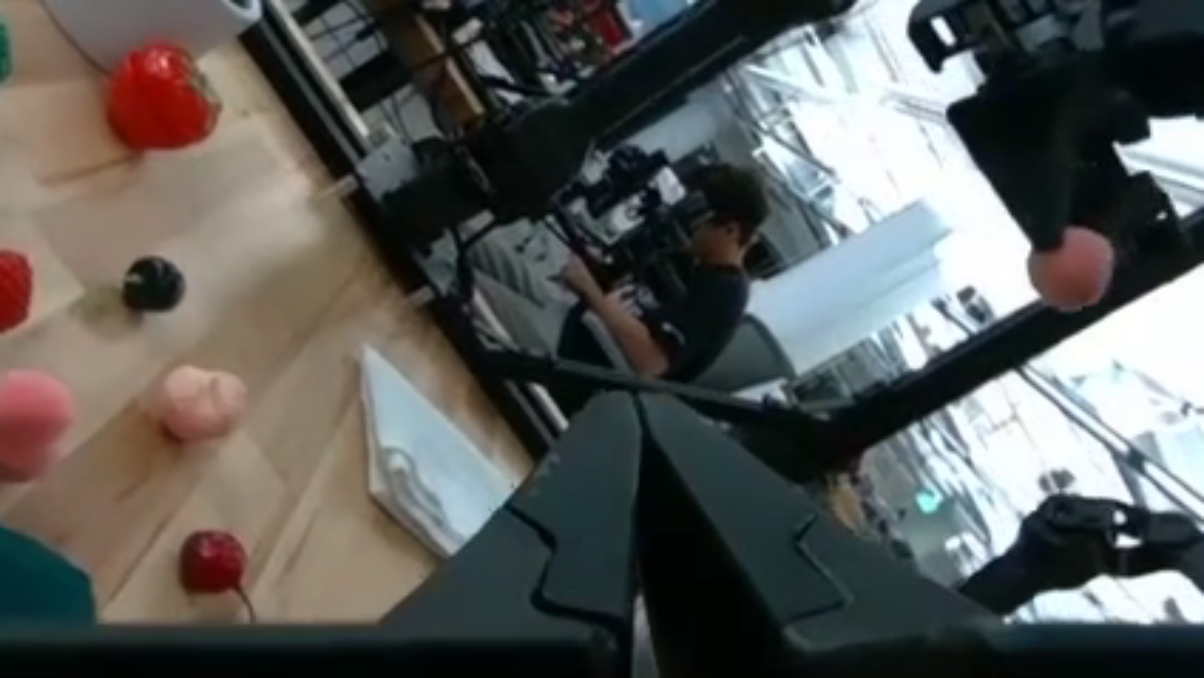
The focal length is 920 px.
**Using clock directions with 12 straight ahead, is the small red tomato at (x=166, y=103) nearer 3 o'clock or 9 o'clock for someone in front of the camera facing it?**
3 o'clock.

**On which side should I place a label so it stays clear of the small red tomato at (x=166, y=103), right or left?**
Right.

